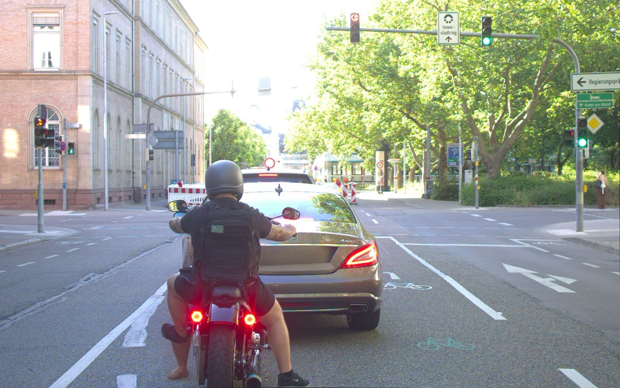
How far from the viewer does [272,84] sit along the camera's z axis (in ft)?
170

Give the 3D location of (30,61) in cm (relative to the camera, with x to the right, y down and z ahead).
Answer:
(-1211, -556, 4833)

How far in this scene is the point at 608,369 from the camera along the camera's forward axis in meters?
8.93

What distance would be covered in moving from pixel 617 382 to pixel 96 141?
41.8 meters

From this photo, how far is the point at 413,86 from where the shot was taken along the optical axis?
229 feet

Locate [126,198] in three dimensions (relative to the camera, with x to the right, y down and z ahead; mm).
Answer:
(-8977, 414, 54665)

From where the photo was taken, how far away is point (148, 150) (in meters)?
60.7

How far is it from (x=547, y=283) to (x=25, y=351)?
872 cm

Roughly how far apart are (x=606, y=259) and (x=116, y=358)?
46.2 ft

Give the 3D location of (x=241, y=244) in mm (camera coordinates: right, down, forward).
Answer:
(-423, 347, 7044)

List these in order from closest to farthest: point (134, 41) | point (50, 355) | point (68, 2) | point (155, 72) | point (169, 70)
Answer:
point (50, 355) < point (68, 2) < point (134, 41) < point (155, 72) < point (169, 70)

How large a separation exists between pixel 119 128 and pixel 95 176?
5.94 meters

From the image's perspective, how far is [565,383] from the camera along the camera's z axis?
8.27m

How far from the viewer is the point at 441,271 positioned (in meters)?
17.7

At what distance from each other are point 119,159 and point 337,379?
46500 mm

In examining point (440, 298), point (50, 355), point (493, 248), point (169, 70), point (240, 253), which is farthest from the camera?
point (169, 70)

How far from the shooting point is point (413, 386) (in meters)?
8.05

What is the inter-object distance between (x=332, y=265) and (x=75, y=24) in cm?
4066

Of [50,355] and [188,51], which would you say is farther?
[188,51]

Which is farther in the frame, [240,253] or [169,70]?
[169,70]

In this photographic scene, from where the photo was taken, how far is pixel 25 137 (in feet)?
159

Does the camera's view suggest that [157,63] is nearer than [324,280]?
No

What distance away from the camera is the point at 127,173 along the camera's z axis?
5529 centimetres
